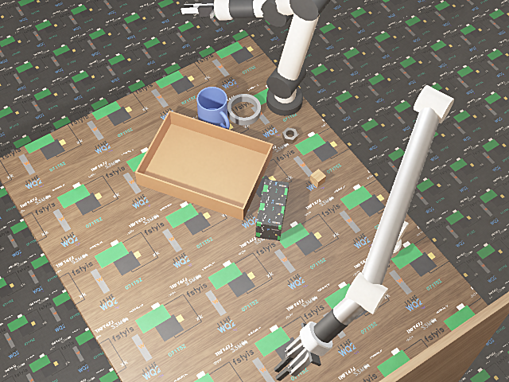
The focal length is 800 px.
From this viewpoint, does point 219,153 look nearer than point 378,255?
No

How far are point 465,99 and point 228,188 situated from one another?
143.7cm

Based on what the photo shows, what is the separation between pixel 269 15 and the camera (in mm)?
2134

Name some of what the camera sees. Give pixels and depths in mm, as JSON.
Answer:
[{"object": "bin", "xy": [204, 165], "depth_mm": 2189}, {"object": "nut", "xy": [289, 138], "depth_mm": 2221}]

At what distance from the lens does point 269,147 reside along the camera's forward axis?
7.145 feet

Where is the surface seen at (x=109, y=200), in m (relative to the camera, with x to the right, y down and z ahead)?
(-0.388, 0.024, 2.128)

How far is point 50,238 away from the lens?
206.4 cm

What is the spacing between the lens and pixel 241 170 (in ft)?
7.160

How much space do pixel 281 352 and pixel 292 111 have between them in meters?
0.711

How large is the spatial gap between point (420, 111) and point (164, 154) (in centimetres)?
88.1

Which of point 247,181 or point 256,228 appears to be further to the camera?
point 247,181

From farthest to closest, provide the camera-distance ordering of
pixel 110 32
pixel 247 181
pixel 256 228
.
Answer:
pixel 110 32
pixel 247 181
pixel 256 228

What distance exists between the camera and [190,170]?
7.149 ft

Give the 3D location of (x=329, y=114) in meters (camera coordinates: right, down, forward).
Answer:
(0.296, -0.299, 3.141)

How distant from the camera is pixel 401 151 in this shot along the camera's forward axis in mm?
3056

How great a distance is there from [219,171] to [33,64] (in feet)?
4.640

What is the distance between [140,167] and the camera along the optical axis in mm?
2124

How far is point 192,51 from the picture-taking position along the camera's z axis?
3.300 m
